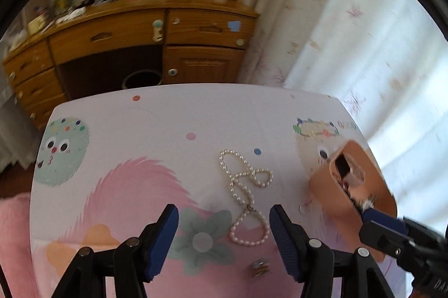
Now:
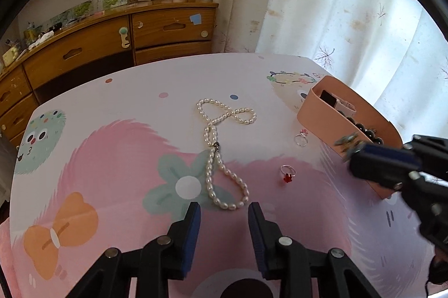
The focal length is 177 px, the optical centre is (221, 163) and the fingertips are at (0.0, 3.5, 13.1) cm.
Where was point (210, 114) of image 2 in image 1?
[230, 167]
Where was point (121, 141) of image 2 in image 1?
[146, 184]
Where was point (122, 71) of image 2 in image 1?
[151, 90]
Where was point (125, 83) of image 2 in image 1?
[153, 108]
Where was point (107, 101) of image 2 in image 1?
[134, 127]
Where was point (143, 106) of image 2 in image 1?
[170, 146]
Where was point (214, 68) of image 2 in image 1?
[245, 108]
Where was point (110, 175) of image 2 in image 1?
[135, 217]
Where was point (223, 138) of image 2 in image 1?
[238, 199]
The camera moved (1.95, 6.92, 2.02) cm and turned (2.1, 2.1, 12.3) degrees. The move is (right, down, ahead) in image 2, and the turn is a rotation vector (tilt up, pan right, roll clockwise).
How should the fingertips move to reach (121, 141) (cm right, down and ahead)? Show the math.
Same point in image 1: (146, 184)
Lens distortion: too large to triangulate
Depth ≈ 15.6 cm
Right of the camera ≈ -10.1 cm
Down from the camera ≈ -2.2 cm
Offset = (right, down, depth) − fingertips = (-10.1, -2.2, 15.6) − (0.0, 3.5, 13.1) = (-10.1, -5.7, 2.5) cm
Between the fingers? no
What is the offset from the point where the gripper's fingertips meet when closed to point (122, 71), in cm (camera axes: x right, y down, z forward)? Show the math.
Same point in image 1: (151, 90)
Lens distortion: too large to triangulate
Depth ≈ 22.9 cm
Right of the camera ≈ -16.3 cm
Down from the camera ≈ -15.1 cm
Offset = (right, down, depth) − fingertips = (-16.3, -15.1, 22.9) − (0.0, 3.5, 13.1) = (-16.3, -18.6, 9.8) cm
Between the fingers? no
